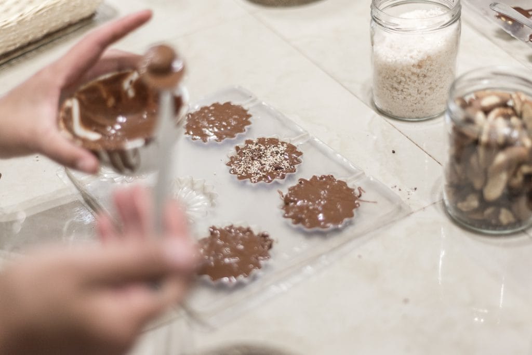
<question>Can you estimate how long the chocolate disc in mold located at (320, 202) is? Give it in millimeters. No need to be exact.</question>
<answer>I'd put the chocolate disc in mold located at (320, 202) at 58 mm.</answer>
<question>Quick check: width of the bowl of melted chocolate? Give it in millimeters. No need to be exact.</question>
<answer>I'd say 94 mm.</answer>
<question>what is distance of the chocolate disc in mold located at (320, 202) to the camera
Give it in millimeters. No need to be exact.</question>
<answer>That's 735 mm.</answer>
